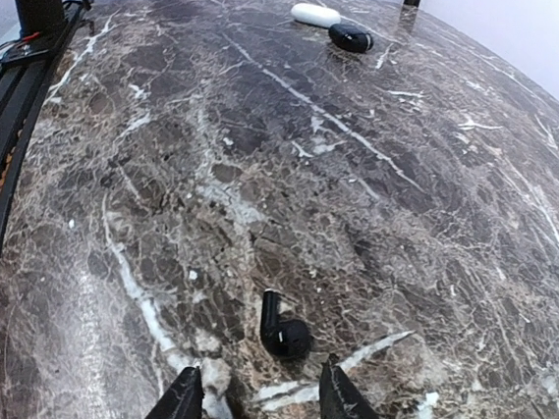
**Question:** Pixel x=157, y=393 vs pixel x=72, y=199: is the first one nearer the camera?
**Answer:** yes

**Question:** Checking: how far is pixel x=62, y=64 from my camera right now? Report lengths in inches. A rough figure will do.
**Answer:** 11 in

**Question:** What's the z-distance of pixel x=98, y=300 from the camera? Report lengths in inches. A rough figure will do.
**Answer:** 5 in

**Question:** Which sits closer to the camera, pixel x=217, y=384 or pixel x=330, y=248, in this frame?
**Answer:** pixel x=217, y=384

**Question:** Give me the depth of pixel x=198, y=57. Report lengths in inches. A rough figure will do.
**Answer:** 11 in

